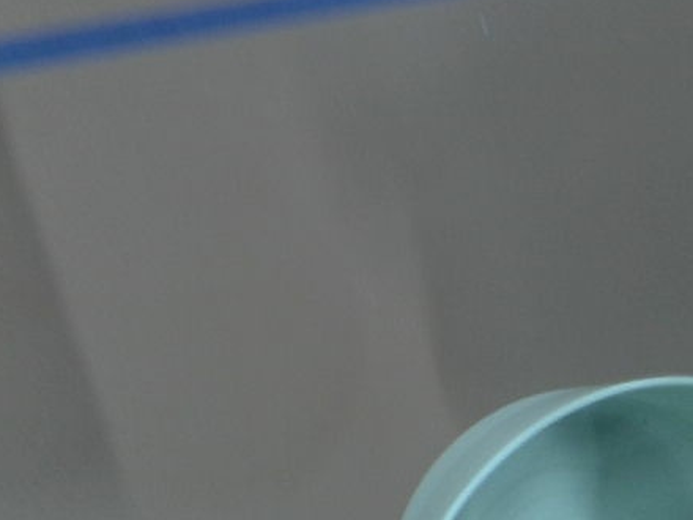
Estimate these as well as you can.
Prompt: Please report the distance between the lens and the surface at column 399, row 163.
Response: 269mm.

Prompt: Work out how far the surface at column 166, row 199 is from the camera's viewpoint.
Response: 245mm.

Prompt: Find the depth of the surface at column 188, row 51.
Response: The camera is 248mm from the surface at column 188, row 51.

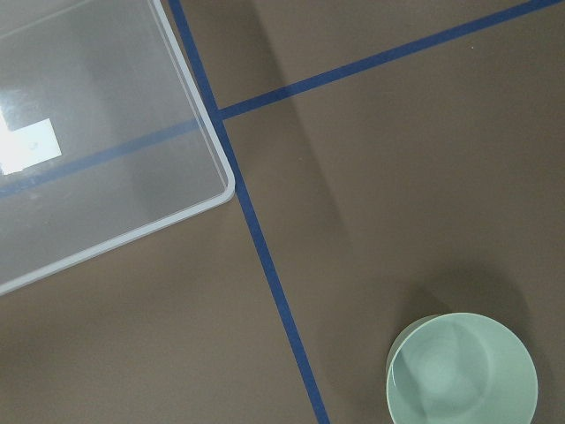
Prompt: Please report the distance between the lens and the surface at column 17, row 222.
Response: 359mm.

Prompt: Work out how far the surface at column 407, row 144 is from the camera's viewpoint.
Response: 365mm.

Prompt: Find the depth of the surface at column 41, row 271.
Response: The camera is 263mm from the surface at column 41, row 271.

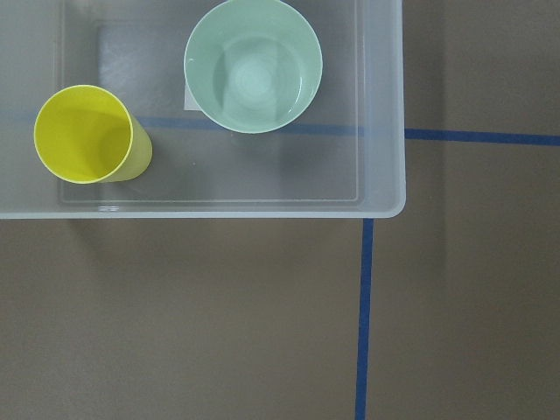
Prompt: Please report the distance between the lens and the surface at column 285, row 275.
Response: 390mm.

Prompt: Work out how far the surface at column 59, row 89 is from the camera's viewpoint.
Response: 393mm.

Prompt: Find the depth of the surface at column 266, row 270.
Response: The camera is 390mm from the surface at column 266, row 270.

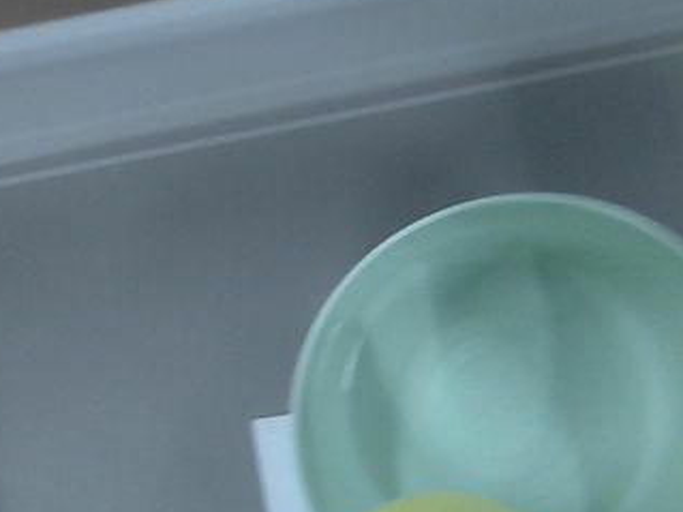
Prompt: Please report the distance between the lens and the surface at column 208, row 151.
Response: 289mm.

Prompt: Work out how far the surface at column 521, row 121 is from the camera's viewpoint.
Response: 295mm.

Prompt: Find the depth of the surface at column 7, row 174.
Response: The camera is 285mm from the surface at column 7, row 174.

